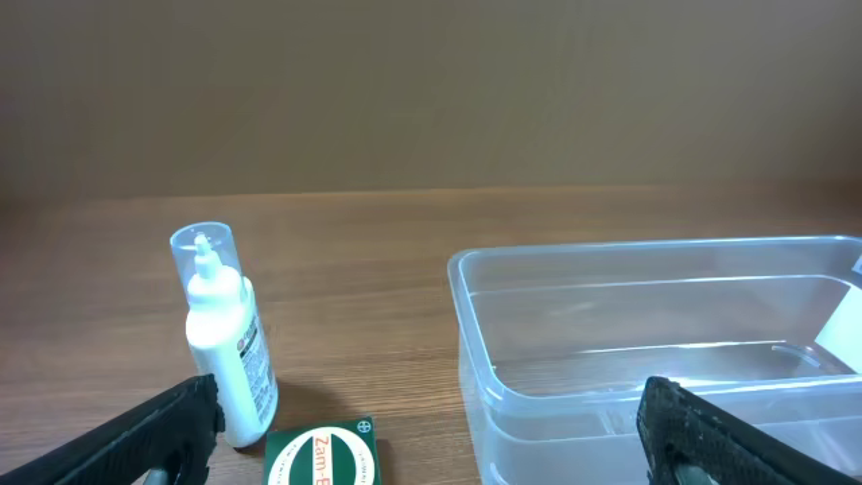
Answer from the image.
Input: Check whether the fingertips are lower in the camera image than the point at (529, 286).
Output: Yes.
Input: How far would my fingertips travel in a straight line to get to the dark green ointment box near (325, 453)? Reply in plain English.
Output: Straight-line range from the fingertips to the dark green ointment box near (325, 453): 17.7 centimetres.
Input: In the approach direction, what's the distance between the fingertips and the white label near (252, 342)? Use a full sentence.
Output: In the pointing direction, the distance still to close between the jaws and the white label near (252, 342) is 12.8 centimetres.
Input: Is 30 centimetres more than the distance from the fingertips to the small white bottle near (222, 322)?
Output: Yes.
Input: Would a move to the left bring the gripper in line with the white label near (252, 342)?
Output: Yes.
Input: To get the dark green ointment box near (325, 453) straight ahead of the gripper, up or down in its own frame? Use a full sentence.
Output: To aim directly at the dark green ointment box near (325, 453), the end effector must shift, in its own frame, down.
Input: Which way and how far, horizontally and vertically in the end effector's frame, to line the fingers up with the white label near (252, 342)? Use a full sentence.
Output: To line the gripper up with the white label near (252, 342) in its own frame, it should move 10.2 centimetres left and 8.8 centimetres down.
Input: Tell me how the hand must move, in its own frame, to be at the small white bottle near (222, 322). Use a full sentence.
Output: Using the gripper's own axes, the move from the fingertips to the small white bottle near (222, 322) is 11.0 centimetres left, 6.6 centimetres down and 11.6 centimetres forward.
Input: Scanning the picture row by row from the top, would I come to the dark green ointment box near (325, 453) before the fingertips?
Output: No.
